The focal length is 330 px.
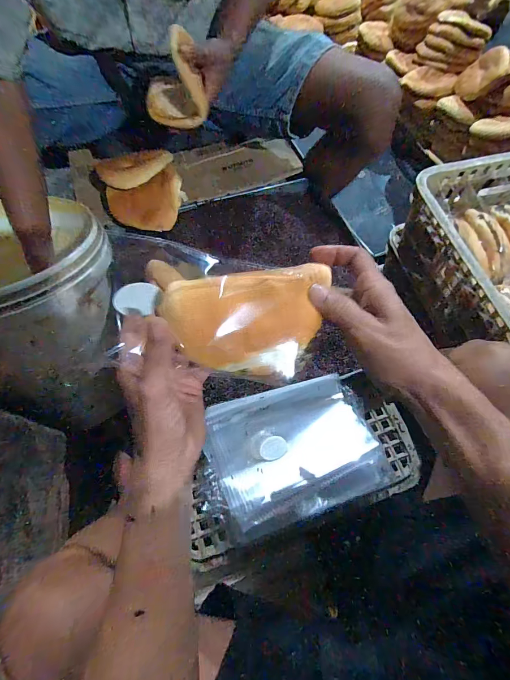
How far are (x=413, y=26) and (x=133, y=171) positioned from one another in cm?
115.9

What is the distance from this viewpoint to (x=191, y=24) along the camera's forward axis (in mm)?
572

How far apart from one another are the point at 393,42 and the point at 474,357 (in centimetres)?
130.2

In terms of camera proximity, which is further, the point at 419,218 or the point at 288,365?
the point at 419,218

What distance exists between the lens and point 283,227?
64.4cm

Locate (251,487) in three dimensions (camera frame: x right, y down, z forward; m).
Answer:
(-0.005, 0.201, 0.449)

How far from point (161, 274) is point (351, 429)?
15.20 inches

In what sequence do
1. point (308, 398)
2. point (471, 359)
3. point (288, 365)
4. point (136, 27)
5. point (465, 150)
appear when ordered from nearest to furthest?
1. point (288, 365)
2. point (471, 359)
3. point (308, 398)
4. point (136, 27)
5. point (465, 150)

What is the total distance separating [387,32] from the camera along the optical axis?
1.13 meters

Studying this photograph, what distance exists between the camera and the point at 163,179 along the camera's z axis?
611 mm

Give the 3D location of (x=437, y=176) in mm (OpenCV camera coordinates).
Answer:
(312, -280, 566)

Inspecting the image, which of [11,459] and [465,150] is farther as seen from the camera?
[465,150]

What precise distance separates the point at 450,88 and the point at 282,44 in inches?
28.71

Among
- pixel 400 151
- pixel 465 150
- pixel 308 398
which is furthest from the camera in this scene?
pixel 400 151

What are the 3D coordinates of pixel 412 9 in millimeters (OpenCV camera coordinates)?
(515, -1080, 1085)

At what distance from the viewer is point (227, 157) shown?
715mm

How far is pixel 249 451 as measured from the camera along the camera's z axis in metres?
0.48

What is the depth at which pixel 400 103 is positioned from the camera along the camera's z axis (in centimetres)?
103.0

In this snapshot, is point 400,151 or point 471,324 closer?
point 471,324

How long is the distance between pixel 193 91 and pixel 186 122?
0.06 meters

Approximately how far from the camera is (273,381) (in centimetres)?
28.2

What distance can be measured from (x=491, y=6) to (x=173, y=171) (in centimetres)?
183.1

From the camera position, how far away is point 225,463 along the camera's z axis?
0.47m
